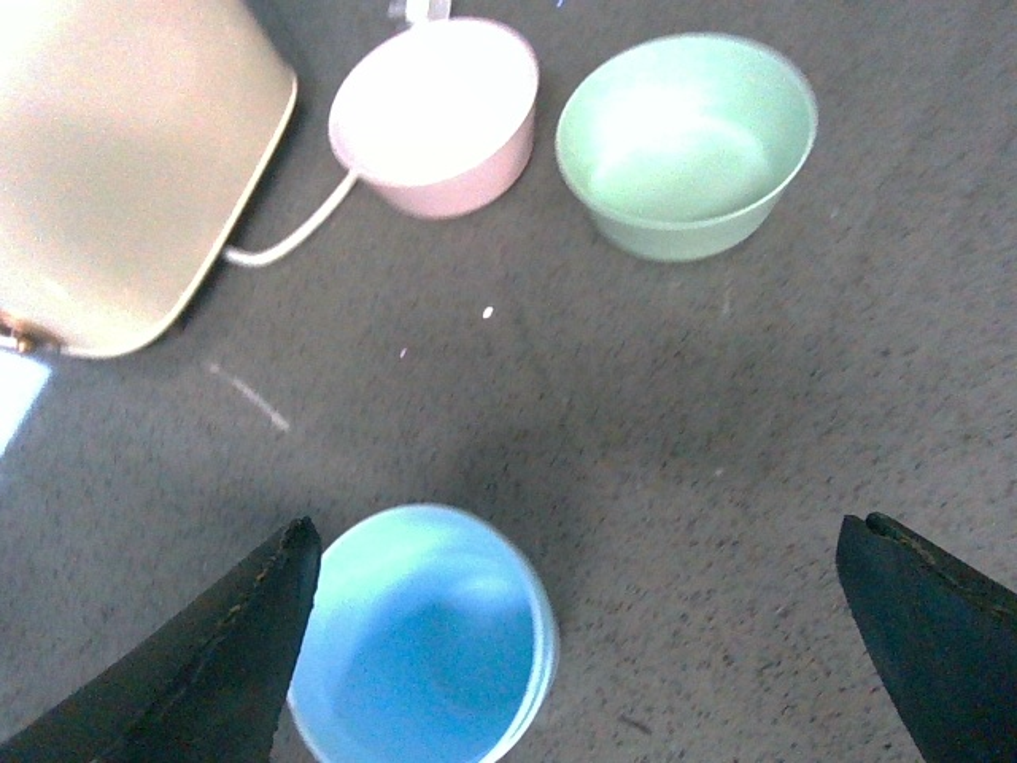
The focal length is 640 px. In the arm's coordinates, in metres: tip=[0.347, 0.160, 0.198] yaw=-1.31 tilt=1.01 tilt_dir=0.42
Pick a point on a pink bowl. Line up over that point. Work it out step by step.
Pink bowl: at (433, 115)
Spot straight below the gripper: (633, 637)
Gap right in the image ≈ -0.097 m
Gap up in the image ≈ 0.300 m
Image right, in the arm's axes = (cos(yaw), sin(yaw)) = (cos(-1.31), sin(-1.31)) = (0.258, -0.966)
Image up, in the arm's axes = (-sin(yaw), cos(yaw)) = (0.966, 0.258)
Move = gap right * image right + gap up * image up = -0.097 * (0.258, -0.966) + 0.300 * (0.966, 0.258) = (0.265, 0.171) m
Goal = tip + move = (0.347, 0.160) + (0.265, 0.171) = (0.612, 0.331) m
Distance to move = sqrt(0.265^2 + 0.171^2) = 0.315 m
Lined up before moving (within 0.02 m)? 0.315 >= 0.02, so no
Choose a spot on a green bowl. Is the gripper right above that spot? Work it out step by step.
Green bowl: at (687, 135)
Spot straight below the gripper: (633, 637)
Gap right in the image ≈ 0.051 m
Gap up in the image ≈ 0.256 m
Image right, in the arm's axes = (cos(yaw), sin(yaw)) = (cos(-1.31), sin(-1.31)) = (0.258, -0.966)
Image up, in the arm's axes = (-sin(yaw), cos(yaw)) = (0.966, 0.258)
Move = gap right * image right + gap up * image up = 0.051 * (0.258, -0.966) + 0.256 * (0.966, 0.258) = (0.260, 0.017) m
Goal = tip + move = (0.347, 0.160) + (0.260, 0.017) = (0.607, 0.177) m
Distance to move = sqrt(0.260^2 + 0.017^2) = 0.261 m
Lined up (within 0.02 m)? 0.261 >= 0.02, so no
